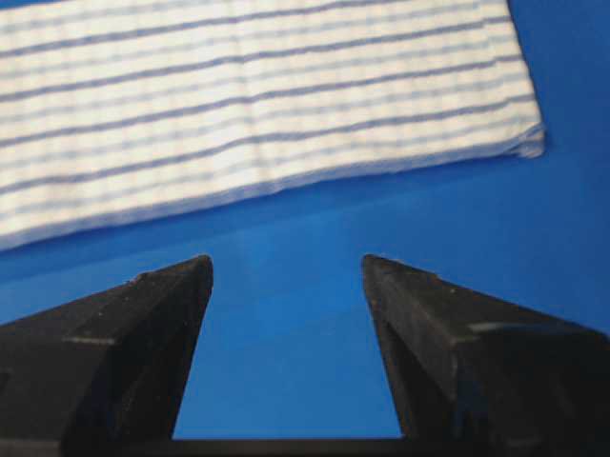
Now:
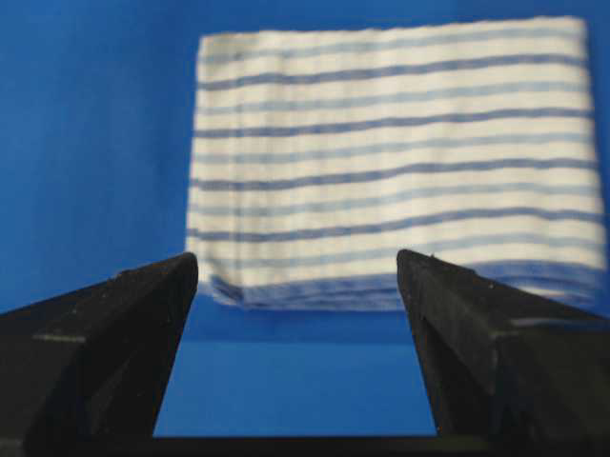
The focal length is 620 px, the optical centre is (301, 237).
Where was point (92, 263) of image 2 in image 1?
out of view
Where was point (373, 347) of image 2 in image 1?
[31, 279]
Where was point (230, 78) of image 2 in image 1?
out of view
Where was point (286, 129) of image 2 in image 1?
out of view
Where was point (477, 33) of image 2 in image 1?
out of view
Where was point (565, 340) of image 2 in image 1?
on the gripper
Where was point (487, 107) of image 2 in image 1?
[105, 53]
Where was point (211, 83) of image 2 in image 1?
out of view
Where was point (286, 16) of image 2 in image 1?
out of view
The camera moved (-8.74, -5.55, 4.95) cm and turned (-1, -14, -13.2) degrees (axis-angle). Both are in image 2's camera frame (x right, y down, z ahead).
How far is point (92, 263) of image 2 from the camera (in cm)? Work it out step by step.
Same point in image 1: out of view, so can't triangulate
Depth by eye ~ 29.9 cm
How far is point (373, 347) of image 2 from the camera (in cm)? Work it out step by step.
Same point in image 1: (31, 279)
Lens distortion: small
Corrected for the turn = (31, 279) rotated by (1, 14, 13.2) degrees = (195, 224)
Parallax in x = 195 - 373 = -178 px
Pixels from centre = 195 - 301 = -106 px
Depth = (focal length * move right - pixels from centre * move ahead) / parallax = (620 * (-8.74) - (-106) * 4.95) / (-178) = (-5418.8 - (-524.7)) / (-178) = -4894.1 / (-178) = 27.5 cm
